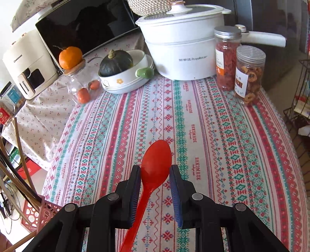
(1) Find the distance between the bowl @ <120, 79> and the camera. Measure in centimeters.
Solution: about 35.6 centimeters
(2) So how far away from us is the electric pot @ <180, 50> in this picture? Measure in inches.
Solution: about 11.1 inches
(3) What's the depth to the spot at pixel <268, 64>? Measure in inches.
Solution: about 18.7 inches
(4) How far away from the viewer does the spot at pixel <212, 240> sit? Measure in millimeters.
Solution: about 45 millimeters
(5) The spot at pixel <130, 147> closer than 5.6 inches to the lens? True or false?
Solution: false
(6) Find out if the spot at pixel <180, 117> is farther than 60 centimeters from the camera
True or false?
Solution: false
